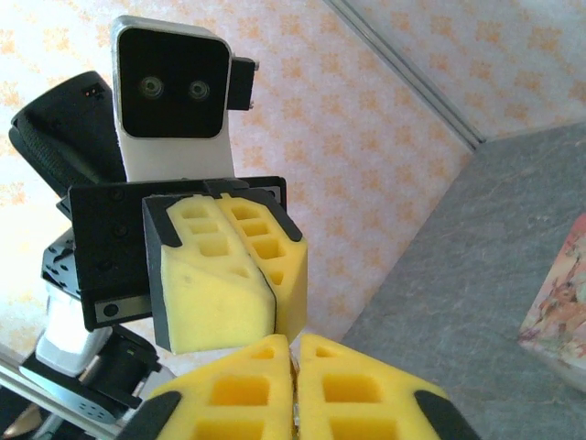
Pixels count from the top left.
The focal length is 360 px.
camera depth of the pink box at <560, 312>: 355 mm
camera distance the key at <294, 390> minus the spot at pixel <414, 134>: -818 mm
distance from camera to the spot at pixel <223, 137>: 162 mm
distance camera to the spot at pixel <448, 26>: 701 mm
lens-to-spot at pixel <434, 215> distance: 830 mm
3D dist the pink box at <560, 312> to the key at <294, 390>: 394 mm
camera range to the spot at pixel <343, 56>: 833 mm
